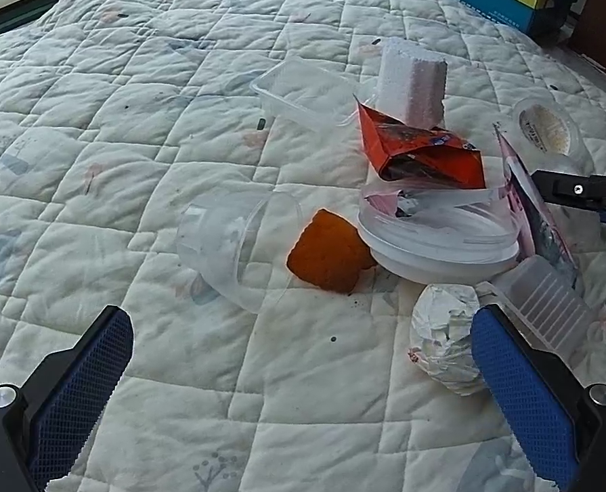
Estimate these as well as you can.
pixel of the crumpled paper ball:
(443, 334)
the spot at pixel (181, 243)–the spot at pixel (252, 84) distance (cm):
17.1
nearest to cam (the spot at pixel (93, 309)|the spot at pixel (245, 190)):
spot at pixel (93, 309)
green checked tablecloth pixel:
not in this picture
